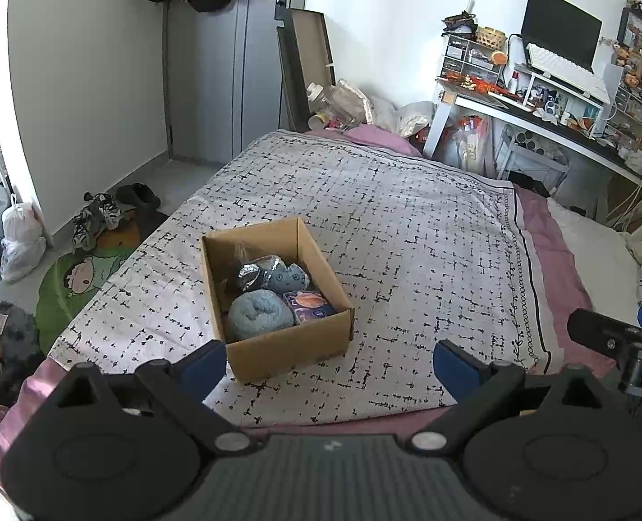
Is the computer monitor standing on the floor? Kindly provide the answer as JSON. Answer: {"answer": "no"}
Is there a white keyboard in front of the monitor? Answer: Yes, there is.
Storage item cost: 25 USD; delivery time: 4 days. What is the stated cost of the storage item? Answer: 25 USD
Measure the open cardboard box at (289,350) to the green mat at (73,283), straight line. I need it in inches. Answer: 44.4 inches
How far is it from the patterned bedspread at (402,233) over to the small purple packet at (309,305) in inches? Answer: 11.9 inches
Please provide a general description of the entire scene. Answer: The photo shows a bedroom in which an open cardboard box holding several items rests on a bed with a black-and-white patterned cover. A desk with a monitor and keyboard stands in the background, near a grey door. Black gripper parts with blue pads extend into the foreground.
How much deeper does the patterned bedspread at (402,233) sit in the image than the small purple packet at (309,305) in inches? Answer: 8.6 inches
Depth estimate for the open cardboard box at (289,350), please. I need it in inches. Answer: 14.8 inches
